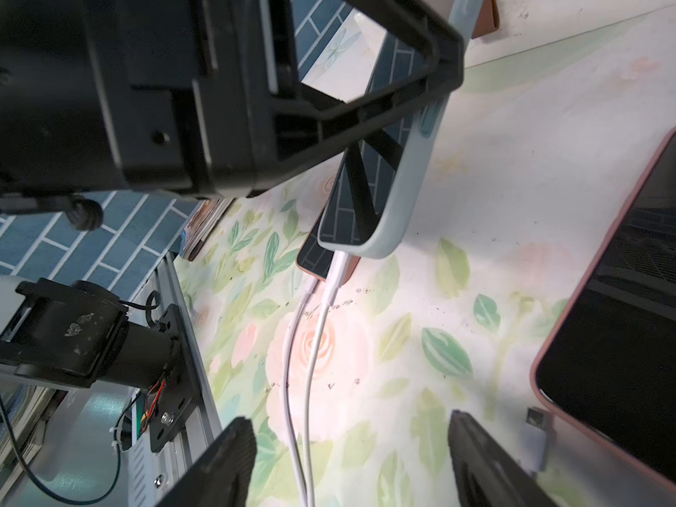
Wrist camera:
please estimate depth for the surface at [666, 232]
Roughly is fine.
5 inches
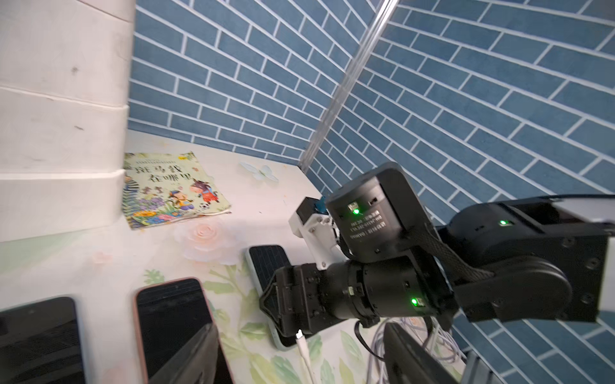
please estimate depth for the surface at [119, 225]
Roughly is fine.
12 inches
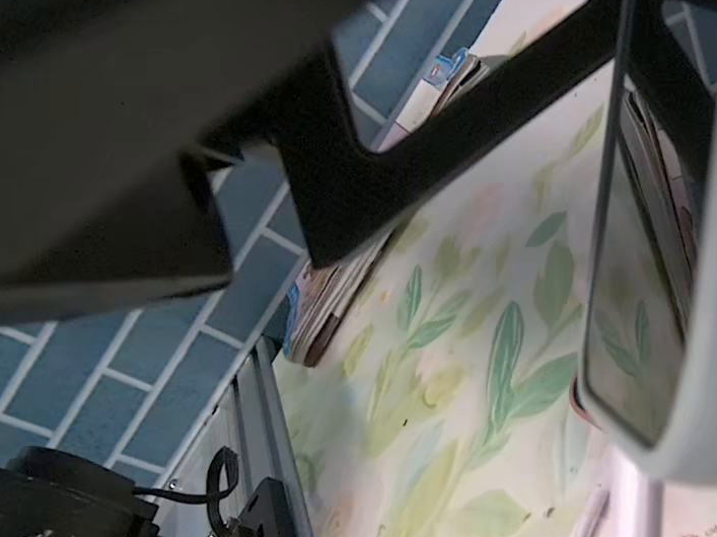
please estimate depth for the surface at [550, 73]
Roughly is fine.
4 inches
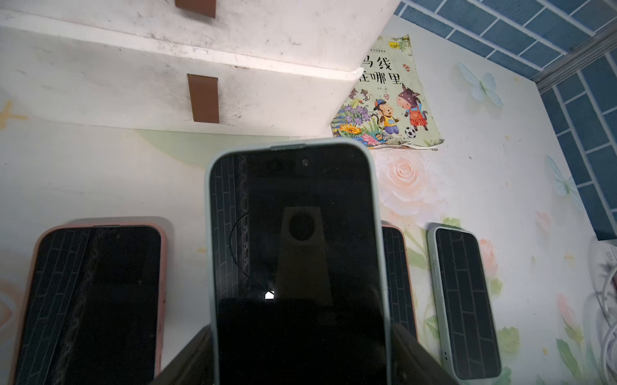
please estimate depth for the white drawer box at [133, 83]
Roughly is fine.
6 inches
